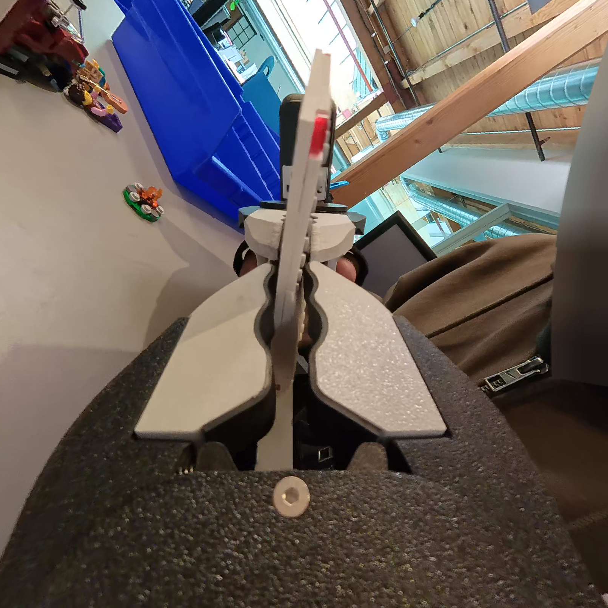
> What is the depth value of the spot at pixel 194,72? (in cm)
30.9
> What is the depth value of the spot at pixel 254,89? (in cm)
85.6
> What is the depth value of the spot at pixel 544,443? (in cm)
19.1
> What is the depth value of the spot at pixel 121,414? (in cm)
6.6
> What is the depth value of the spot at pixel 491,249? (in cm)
32.2
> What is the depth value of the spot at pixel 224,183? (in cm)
33.2
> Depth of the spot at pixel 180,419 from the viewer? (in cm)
6.6
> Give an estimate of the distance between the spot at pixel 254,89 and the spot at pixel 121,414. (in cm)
103.3
